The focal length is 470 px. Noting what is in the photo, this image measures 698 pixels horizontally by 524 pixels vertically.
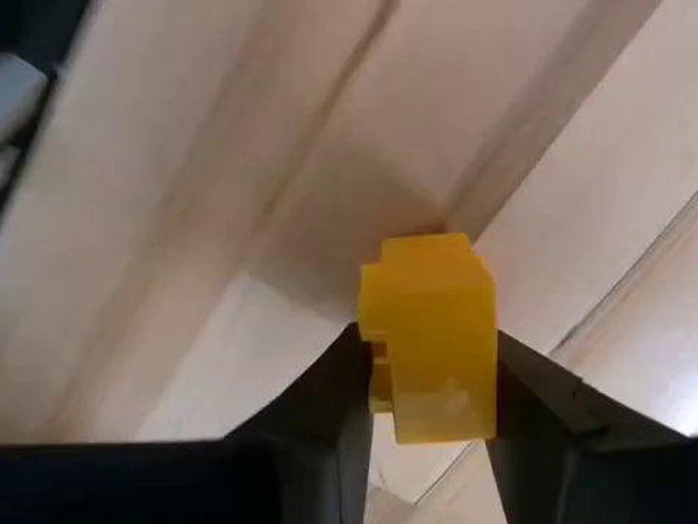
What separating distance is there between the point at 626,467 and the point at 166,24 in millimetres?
107

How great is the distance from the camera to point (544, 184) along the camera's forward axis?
10.3 centimetres

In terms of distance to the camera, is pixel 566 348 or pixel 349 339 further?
pixel 566 348

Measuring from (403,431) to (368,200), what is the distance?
5.0 cm

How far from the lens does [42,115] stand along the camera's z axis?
0.343ft

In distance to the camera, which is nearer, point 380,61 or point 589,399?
point 589,399

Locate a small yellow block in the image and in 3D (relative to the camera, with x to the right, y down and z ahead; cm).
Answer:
(428, 334), at (1.4, 1.3, 8.2)

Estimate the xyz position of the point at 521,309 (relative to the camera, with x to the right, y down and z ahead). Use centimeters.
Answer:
(4.3, 1.2, 11.4)

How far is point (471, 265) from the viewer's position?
0.09m

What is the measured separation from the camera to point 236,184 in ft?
0.35

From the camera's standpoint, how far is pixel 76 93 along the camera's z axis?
0.10 meters

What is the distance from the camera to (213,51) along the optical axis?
98 mm

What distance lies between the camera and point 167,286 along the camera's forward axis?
11.6cm

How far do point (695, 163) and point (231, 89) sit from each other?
4.06 inches

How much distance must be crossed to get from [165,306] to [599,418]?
0.319ft

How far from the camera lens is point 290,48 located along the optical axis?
97mm

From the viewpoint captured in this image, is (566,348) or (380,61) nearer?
(380,61)

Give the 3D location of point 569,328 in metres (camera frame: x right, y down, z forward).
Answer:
(0.056, 0.017, 0.115)
